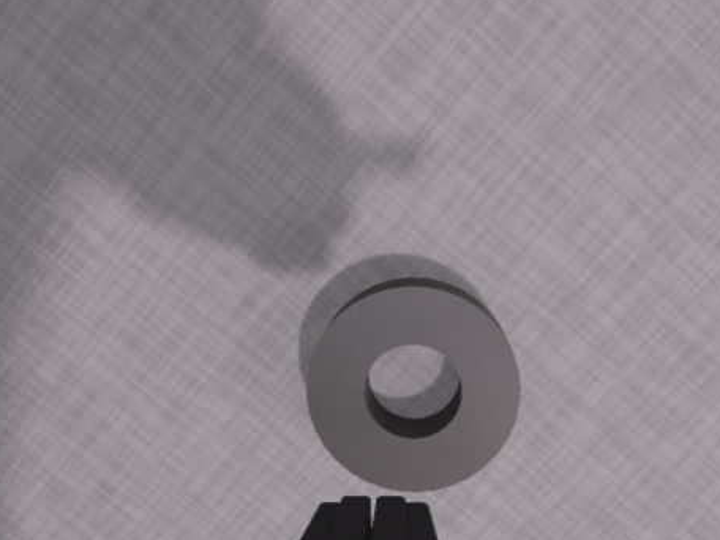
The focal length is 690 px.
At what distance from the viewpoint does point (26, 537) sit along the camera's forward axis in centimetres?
26.6

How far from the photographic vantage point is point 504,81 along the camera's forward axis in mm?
225

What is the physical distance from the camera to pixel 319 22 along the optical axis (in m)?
0.228

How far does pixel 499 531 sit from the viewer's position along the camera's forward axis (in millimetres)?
248

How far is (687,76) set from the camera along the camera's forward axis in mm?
219

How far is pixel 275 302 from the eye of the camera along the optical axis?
0.798ft

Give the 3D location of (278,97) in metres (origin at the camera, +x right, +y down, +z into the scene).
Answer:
(-0.027, -0.057, 0.233)

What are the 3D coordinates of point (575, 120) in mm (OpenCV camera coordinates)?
(71, -49, 225)

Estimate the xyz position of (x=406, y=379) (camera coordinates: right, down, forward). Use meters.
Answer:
(0.016, 0.039, 0.243)

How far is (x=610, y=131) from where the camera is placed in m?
0.224

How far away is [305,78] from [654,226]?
12.6 centimetres

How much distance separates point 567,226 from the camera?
230 mm

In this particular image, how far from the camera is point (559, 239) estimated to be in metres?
0.231
